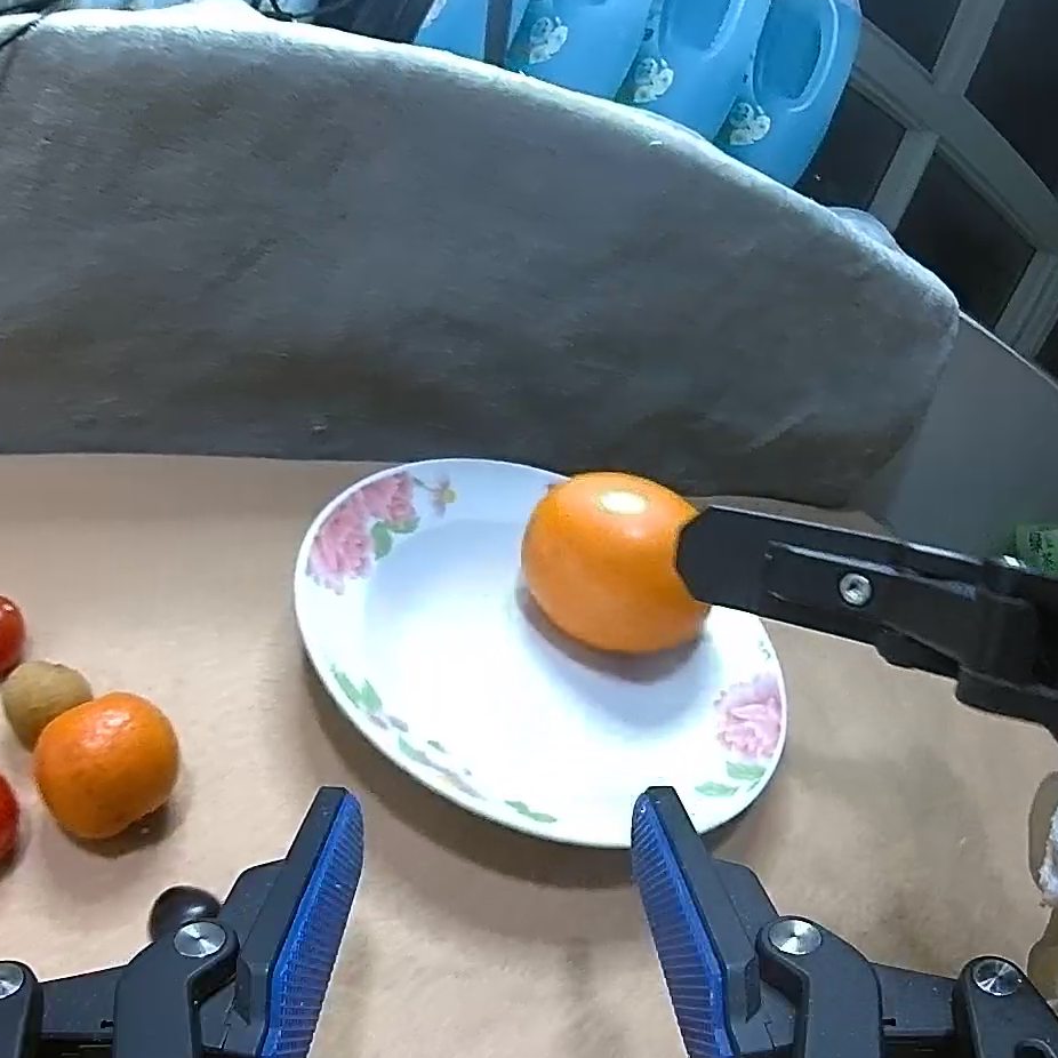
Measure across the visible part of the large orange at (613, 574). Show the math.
Physical size ≈ 6.4 cm
Endpoints: (601, 473), (622, 651)
Size in the image = √((622 − 601)² + (651 − 473)²) = 179 px
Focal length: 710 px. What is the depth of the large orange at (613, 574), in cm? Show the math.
Distance = focal length × physical size ÷ size in the image = 710 × 6.4 ÷ 179 = 25.4 cm
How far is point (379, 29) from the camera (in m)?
0.296
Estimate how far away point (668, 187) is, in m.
0.257
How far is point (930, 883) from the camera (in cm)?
23.0
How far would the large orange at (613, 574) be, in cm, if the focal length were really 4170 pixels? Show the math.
Distance = focal length × physical size ÷ size in the image = 4170 × 6.4 ÷ 179 = 149.1 cm
